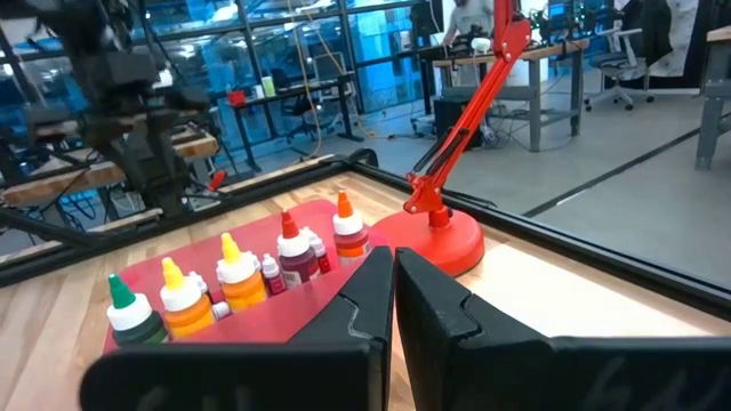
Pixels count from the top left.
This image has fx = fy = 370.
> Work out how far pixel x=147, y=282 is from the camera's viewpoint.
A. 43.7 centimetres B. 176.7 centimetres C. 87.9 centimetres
A.
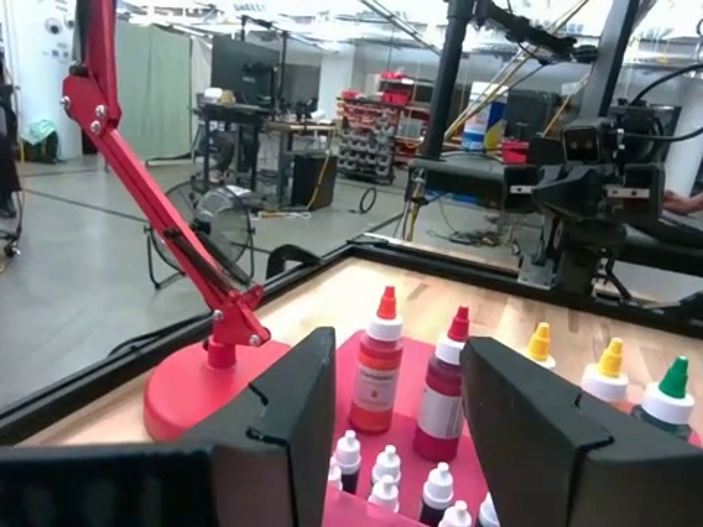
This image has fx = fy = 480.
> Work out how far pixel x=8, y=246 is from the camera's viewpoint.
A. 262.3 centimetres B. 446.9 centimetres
A.
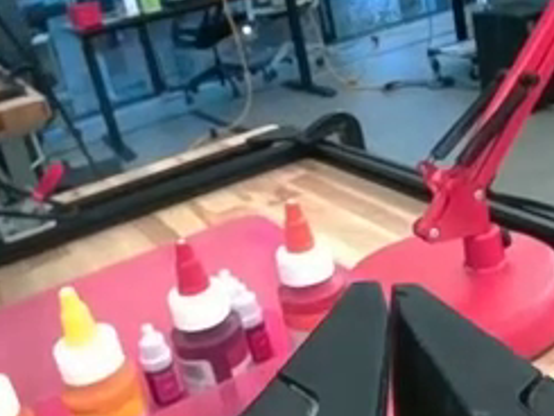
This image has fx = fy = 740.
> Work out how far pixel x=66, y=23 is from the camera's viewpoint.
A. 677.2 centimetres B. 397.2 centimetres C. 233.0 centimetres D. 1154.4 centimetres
B.
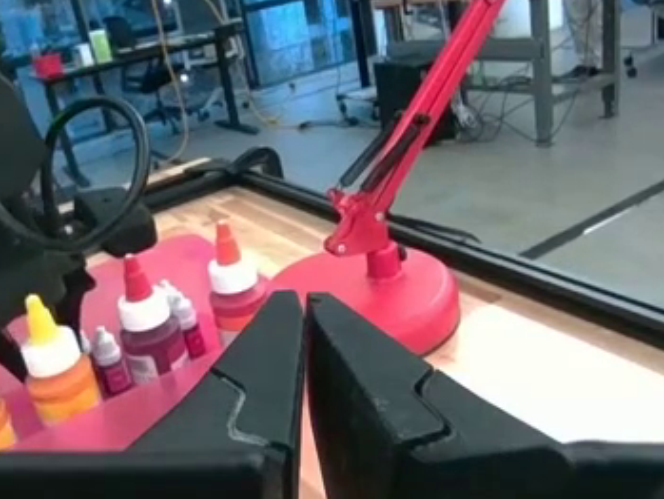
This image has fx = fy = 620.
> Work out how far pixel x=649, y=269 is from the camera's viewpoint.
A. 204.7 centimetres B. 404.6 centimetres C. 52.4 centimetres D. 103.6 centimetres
A.
